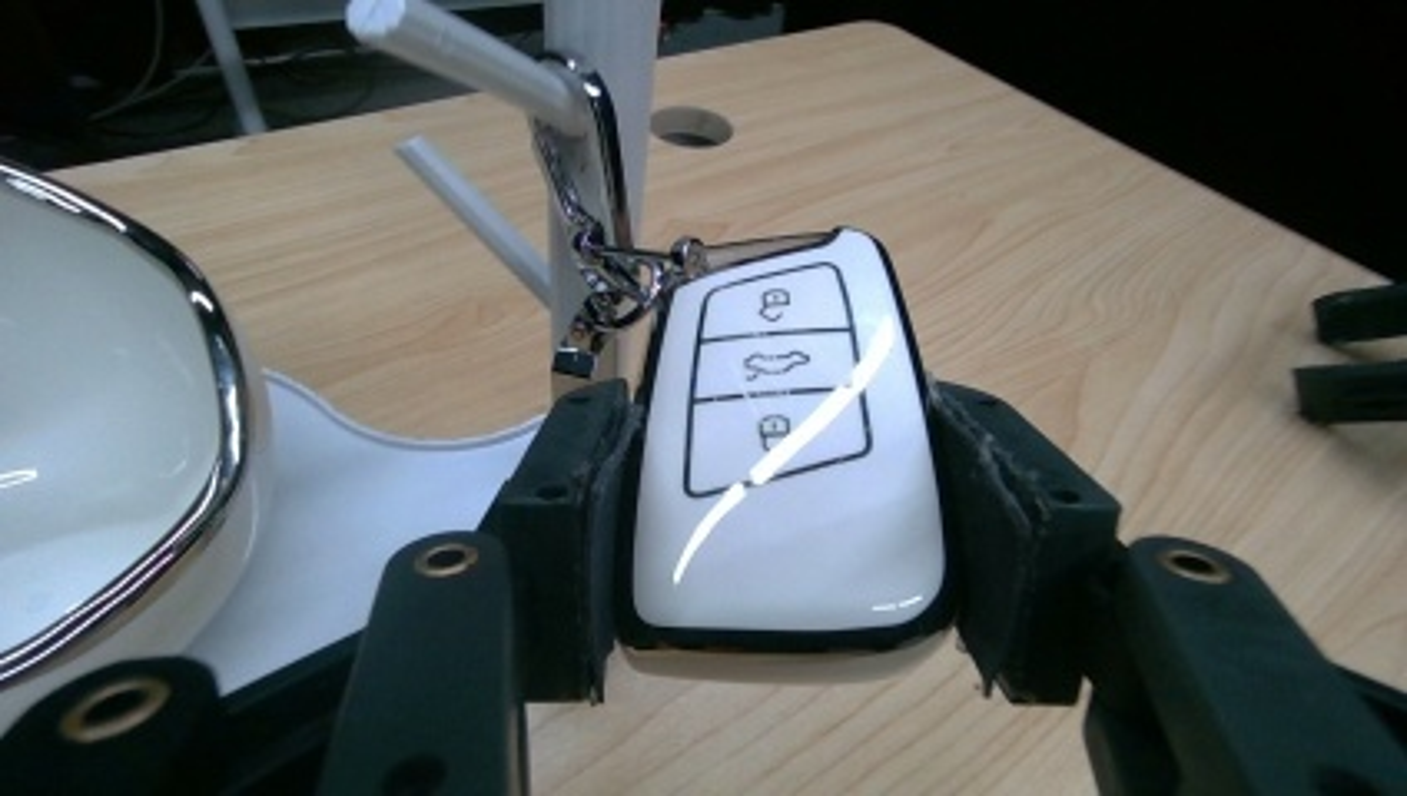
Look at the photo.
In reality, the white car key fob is 4 cm wide.
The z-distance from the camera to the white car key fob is 8 cm.
